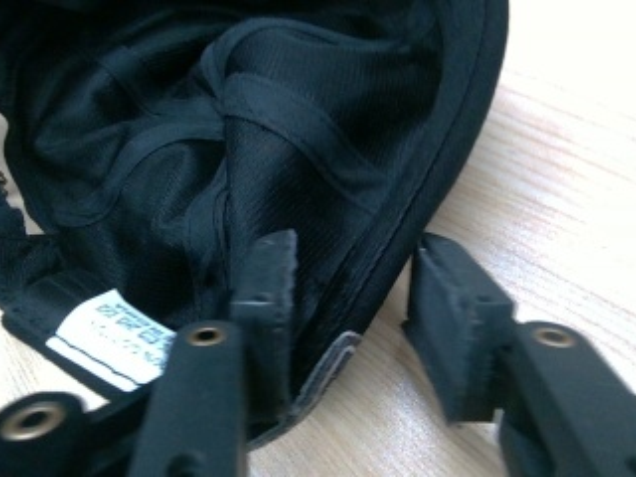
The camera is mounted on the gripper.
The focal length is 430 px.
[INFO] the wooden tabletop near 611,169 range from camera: 129 millimeters
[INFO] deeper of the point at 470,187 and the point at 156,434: the point at 470,187
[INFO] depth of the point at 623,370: 104 millimeters
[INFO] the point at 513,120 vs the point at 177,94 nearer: the point at 513,120
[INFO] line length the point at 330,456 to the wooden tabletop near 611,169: 116 millimeters
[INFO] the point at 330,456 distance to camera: 113 millimeters
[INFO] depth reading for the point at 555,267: 120 millimeters
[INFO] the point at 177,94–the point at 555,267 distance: 165 millimeters
